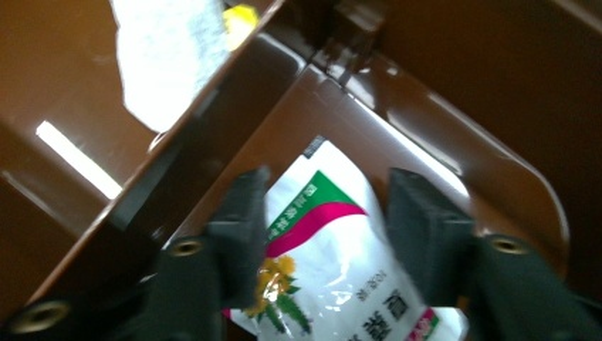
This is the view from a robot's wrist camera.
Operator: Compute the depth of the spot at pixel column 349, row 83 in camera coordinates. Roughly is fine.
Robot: Its depth is about 5 in.
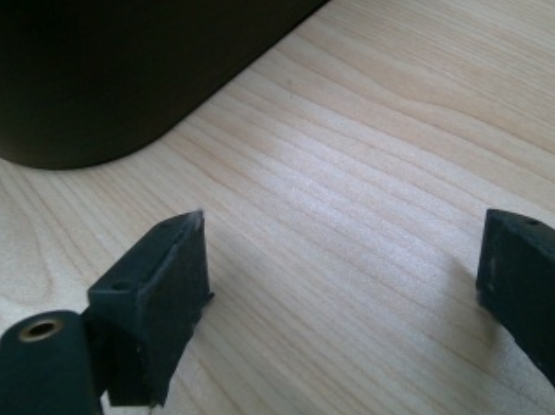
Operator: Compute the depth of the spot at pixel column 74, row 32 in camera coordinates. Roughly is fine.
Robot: Its depth is about 4 in.
